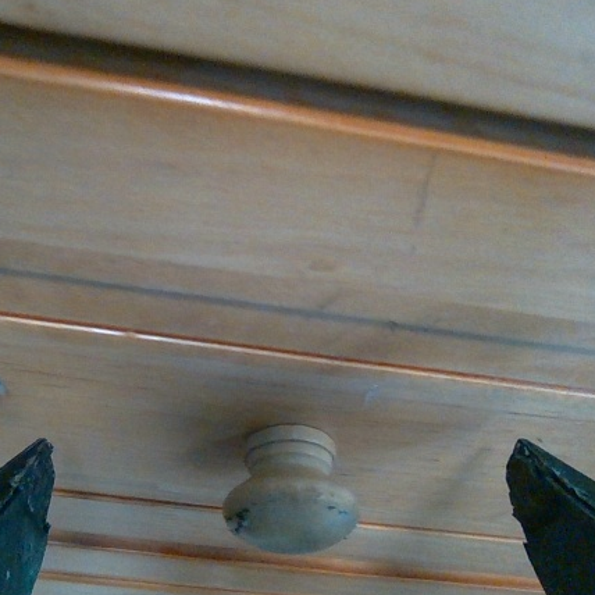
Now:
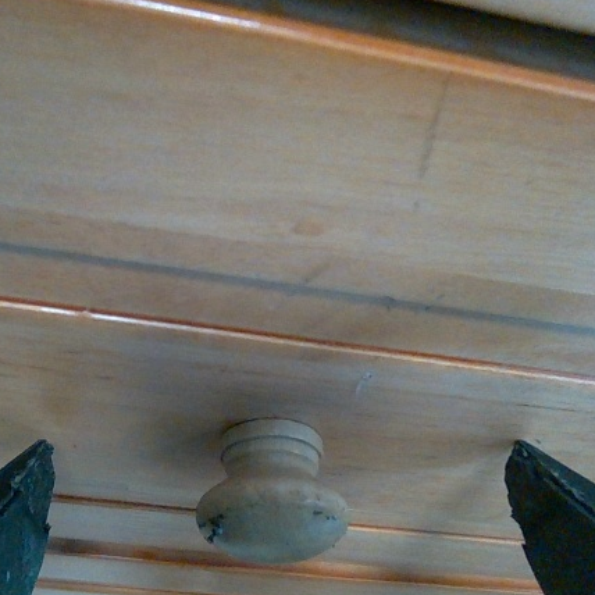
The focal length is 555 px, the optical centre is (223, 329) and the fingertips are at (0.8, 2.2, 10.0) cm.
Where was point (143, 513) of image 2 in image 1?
[172, 510]
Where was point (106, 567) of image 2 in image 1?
[134, 562]
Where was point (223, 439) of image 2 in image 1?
[247, 443]
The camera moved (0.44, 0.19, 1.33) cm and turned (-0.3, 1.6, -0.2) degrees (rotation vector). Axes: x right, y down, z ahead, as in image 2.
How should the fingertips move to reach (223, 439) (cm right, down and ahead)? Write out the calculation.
Same point in image 1: (247, 443)
Lens distortion: small
Corrected for the turn = (247, 443) rotated by (0.3, -1.6, 0.2) degrees = (231, 440)
Shift in x = 231 − 223 = 8 px, too small to triangulate
Depth ≈ 9.8 cm
Right of the camera = (x − centre x) × depth ÷ focal length = (223 − 223) × 9.8 ÷ 555 = 0.0 cm
Down from the camera = (y − centre y) × depth ÷ focal length = (439 − 329) × 9.8 ÷ 555 = 1.9 cm
From the fingertips = (right, down, depth) − fingertips = (0.0, 1.9, 9.8) − (0.8, 2.2, 10.0) = (-0.8, -0.3, -0.2) cm
Between the fingers? yes
